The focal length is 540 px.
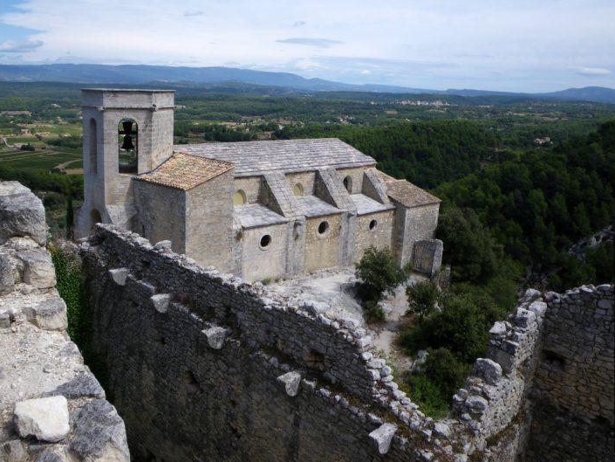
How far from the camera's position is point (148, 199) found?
638 inches

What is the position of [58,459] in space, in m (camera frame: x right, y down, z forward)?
(-1.33, 1.22, 2.87)

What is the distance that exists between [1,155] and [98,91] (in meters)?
59.5

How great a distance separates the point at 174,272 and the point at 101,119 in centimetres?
995

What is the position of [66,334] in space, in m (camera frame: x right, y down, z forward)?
(-1.91, 0.82, 4.24)

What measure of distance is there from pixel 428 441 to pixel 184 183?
11.7m

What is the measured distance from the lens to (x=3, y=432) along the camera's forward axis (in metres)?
3.02

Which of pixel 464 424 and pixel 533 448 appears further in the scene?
pixel 533 448

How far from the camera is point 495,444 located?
254 inches

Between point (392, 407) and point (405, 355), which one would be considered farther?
point (405, 355)

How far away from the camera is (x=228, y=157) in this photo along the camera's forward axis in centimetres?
1897

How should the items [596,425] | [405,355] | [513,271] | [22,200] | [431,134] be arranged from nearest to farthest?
[22,200] < [596,425] < [405,355] < [513,271] < [431,134]

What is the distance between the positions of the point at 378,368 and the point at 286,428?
1556 mm

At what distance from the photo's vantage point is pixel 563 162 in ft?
113

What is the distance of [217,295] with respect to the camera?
7.10 m

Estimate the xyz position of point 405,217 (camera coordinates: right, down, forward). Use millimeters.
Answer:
(4028, -577, 22468)

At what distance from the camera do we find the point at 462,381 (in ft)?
36.6

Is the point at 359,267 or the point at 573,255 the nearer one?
the point at 359,267

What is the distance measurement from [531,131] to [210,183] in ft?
240

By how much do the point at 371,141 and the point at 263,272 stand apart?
3137 centimetres

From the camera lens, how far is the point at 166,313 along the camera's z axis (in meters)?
7.70

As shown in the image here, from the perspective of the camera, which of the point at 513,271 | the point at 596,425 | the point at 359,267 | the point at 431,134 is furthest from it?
the point at 431,134

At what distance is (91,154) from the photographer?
1662 cm
